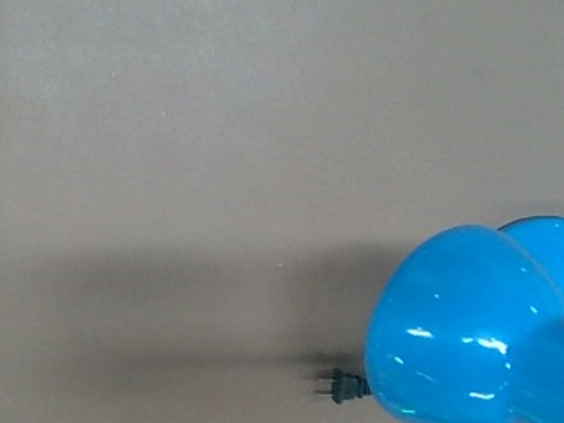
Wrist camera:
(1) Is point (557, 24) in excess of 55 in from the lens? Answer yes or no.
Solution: No
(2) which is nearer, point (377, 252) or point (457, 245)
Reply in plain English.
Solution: Going with point (457, 245).
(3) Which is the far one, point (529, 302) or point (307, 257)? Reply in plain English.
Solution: I'd go with point (307, 257).
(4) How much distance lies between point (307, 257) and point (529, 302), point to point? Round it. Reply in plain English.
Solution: Estimated: 10 in.
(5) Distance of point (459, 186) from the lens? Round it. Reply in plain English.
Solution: Estimated at 23 in.
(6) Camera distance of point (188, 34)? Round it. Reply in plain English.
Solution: The camera is 21 in from point (188, 34).
